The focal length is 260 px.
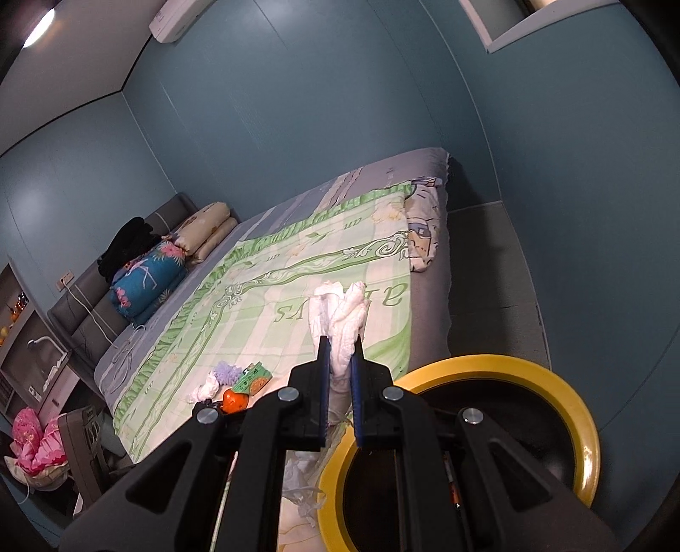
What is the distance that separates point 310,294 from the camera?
25.19 inches

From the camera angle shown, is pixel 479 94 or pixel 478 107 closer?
pixel 479 94

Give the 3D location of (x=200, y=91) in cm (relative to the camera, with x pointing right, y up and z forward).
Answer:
(-112.6, 149.7, 148.9)

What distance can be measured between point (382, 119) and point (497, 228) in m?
0.914

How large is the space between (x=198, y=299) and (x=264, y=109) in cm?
135.0

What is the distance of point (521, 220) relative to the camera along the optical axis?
2.980ft

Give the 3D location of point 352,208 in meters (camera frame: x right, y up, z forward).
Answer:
(0.044, 0.230, 0.873)

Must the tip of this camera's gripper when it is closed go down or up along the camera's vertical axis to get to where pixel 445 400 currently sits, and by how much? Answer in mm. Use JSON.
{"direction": "down", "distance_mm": 108}

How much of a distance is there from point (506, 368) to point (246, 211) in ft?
7.617

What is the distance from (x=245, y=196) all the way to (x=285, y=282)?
1637 mm

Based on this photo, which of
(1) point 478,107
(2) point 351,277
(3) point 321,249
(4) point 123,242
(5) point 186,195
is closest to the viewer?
(2) point 351,277

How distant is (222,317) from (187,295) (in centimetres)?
70.7

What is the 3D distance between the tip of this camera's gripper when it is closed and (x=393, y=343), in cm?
31.4

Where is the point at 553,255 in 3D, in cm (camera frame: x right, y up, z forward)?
(56.4, 5.4, 51.5)

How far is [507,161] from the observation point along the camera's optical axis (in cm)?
83.9

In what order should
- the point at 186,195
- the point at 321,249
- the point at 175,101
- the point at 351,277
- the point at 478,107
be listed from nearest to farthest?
the point at 351,277
the point at 321,249
the point at 478,107
the point at 175,101
the point at 186,195

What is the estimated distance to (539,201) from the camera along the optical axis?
0.547 m

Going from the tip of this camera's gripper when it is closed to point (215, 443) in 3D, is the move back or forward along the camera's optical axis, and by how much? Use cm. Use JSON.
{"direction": "back", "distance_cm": 7.4}

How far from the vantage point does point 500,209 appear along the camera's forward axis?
52.38 inches

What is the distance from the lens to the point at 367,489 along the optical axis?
0.224m

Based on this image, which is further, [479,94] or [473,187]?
[473,187]

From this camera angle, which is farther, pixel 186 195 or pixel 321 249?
pixel 186 195

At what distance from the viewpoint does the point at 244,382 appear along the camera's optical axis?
1.443ft

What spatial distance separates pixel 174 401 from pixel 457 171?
175.6cm

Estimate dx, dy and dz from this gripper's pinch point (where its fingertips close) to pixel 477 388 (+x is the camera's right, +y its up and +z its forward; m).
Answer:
(0.152, -0.088, 0.112)

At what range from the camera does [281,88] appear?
1375mm

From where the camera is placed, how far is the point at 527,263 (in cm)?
92.3
